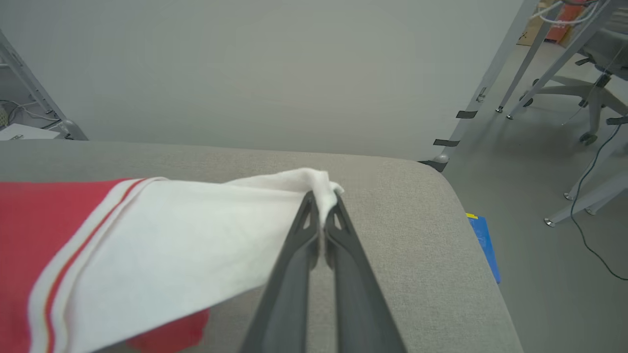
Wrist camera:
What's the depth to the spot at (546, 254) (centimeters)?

82.7

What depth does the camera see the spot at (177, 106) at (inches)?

26.0

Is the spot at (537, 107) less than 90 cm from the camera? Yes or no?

no

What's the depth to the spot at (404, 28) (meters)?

0.472

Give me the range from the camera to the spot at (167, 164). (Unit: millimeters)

442

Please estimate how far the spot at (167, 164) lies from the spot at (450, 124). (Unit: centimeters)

66.7

